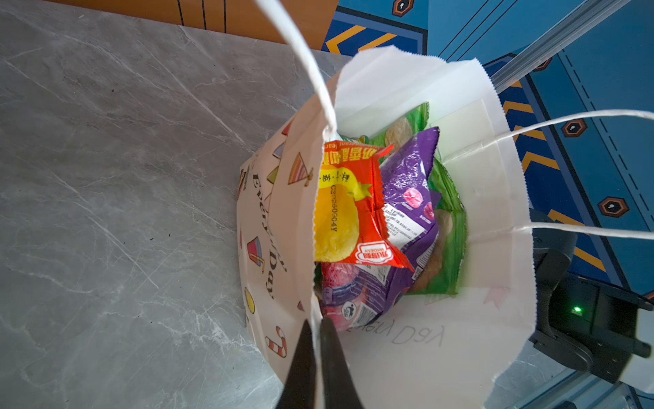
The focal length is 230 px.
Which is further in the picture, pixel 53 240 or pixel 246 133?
pixel 246 133

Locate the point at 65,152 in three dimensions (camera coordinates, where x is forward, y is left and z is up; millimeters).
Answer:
(295, 327, 57)

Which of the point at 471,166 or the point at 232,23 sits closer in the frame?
the point at 471,166

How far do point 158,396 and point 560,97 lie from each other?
3.281 feet

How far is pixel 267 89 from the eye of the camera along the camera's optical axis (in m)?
0.43

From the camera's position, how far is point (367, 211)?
5.19 inches

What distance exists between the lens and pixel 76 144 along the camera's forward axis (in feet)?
0.99

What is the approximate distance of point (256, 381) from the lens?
29.4 cm

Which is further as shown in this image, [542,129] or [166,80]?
[542,129]

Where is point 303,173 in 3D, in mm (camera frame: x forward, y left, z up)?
(104, 7, 11)

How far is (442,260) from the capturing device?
0.656 ft

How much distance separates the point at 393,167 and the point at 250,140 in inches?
11.38

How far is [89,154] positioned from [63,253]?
119 mm

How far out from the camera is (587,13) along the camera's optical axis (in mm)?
536

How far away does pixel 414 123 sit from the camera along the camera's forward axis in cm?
23.0

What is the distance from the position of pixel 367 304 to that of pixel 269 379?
0.22m

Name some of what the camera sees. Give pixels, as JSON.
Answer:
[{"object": "bag", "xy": [407, 372]}]

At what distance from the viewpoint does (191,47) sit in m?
0.40
